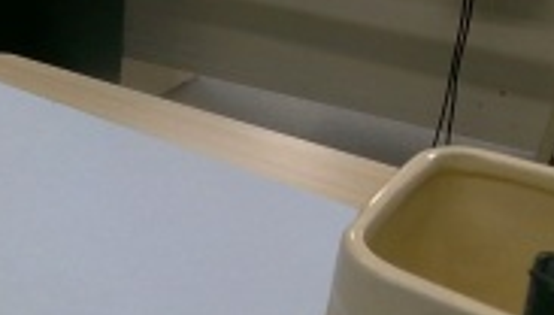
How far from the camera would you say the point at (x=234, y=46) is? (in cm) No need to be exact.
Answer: 169
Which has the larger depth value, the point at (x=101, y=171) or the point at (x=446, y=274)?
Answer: point at (x=101, y=171)
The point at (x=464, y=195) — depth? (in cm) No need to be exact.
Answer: 22
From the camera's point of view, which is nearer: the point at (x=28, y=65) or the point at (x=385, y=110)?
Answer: point at (x=28, y=65)
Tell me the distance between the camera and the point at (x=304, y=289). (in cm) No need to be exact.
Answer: 32
